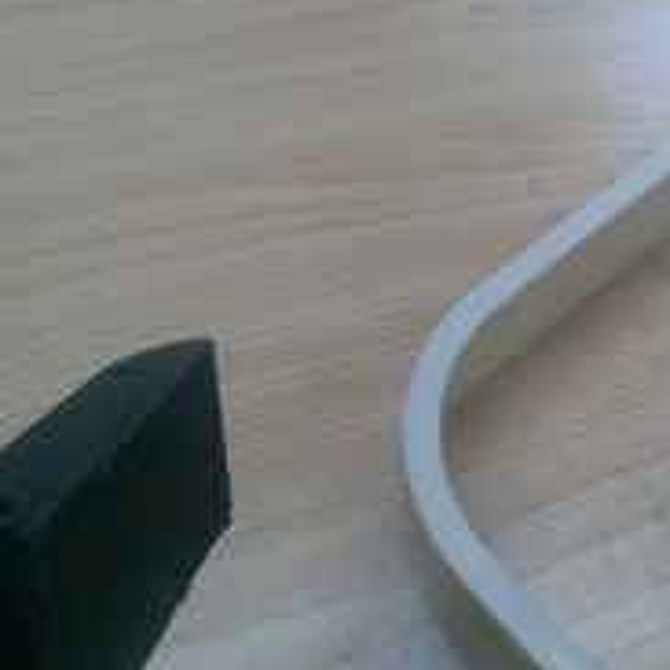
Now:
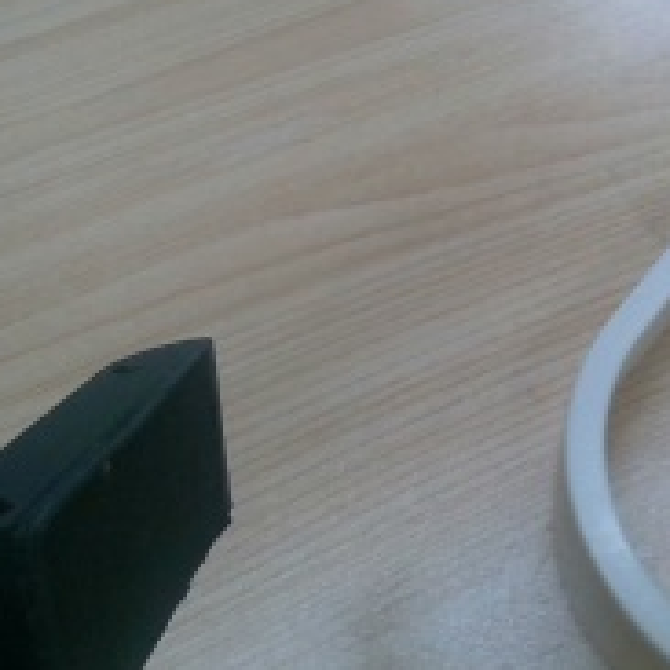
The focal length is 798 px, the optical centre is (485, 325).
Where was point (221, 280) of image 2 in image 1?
[156, 232]
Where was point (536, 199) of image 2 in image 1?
[458, 201]
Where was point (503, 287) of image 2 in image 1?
[410, 272]
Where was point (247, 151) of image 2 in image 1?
[205, 126]
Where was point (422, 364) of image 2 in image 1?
[322, 328]
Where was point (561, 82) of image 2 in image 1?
[503, 106]
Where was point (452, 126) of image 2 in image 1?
[396, 129]
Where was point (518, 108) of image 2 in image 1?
[459, 122]
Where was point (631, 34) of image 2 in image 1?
[575, 74]
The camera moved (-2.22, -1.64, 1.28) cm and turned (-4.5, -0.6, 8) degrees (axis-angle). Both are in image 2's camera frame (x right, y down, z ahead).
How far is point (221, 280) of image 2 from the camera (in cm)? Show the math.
Match in image 1: (156, 232)
Lens distortion: small
Corrected for the turn = (156, 232) rotated by (4.5, 0.6, -8) degrees = (148, 215)
Parallax in x = 148 − 221 = -73 px
Pixels from centre = 148 − 485 = -337 px
Depth = (focal length × move right − pixels from centre × move ahead) / parallax = (798 × (-2.22) − (-337) × 1.28) / (-73) = (-1771.56 − (-431.36)) / (-73) = -1340.2 / (-73) = 18.4 cm
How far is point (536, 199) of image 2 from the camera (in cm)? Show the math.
Match in image 1: (458, 201)
Lens distortion: small
Corrected for the turn = (458, 201) rotated by (4.5, 0.6, -8) degrees = (444, 141)
Parallax in x = 444 − 536 = -92 px
Pixels from centre = 444 − 485 = -41 px
Depth = (focal length × move right − pixels from centre × move ahead) / parallax = (798 × (-2.22) − (-41) × 1.28) / (-92) = (-1771.56 − (-52.48)) / (-92) = -1719.08 / (-92) = 18.7 cm
